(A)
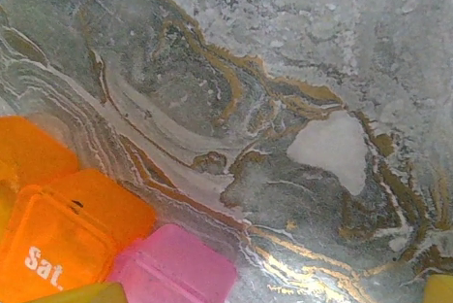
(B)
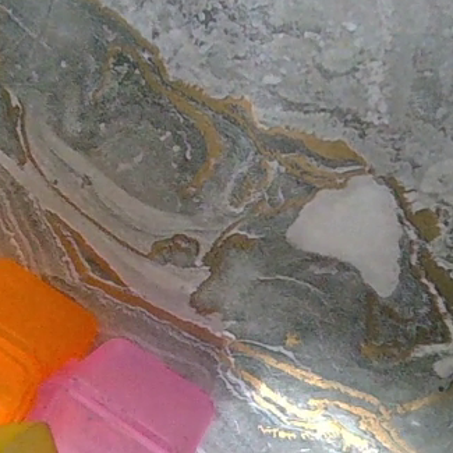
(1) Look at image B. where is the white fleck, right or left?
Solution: right
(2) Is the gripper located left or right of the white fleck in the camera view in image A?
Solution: left
